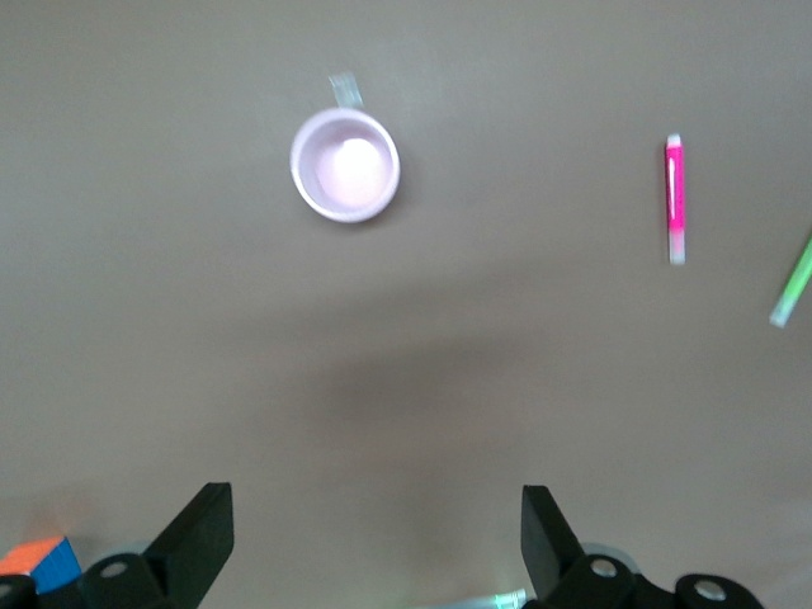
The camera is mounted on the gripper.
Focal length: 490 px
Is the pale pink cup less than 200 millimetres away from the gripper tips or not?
No.
